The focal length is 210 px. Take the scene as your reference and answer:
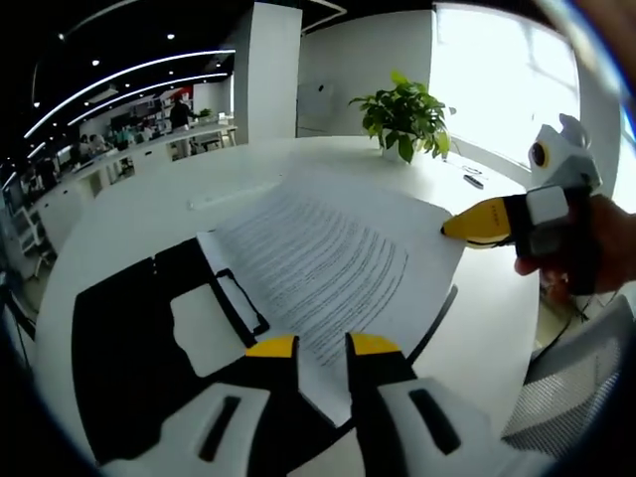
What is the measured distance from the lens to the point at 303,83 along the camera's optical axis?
2.891 m

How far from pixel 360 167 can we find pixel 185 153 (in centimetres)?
437.2

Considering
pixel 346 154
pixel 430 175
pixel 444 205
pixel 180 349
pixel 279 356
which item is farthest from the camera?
pixel 346 154

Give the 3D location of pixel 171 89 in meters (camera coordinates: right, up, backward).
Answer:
(-4.529, 4.510, -3.872)

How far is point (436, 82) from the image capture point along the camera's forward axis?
5.223 ft

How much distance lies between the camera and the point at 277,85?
222.6 cm

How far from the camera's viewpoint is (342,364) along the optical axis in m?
0.150

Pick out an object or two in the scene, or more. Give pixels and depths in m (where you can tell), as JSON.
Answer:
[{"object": "page", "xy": [328, 258]}, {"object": "white pocket", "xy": [204, 334], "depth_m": 0.163}]

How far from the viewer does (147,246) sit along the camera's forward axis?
0.865ft

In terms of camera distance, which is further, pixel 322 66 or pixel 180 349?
pixel 322 66

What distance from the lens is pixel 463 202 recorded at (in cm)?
48.2

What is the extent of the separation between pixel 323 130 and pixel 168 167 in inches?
113.64

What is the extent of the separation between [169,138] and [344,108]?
2.356m

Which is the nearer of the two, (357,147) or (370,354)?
(370,354)

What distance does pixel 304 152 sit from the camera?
2.492ft

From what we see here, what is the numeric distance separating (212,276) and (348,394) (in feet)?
0.646

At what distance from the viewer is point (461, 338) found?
0.172 m

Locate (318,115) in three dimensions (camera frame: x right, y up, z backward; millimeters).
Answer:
(-41, 1969, -2948)
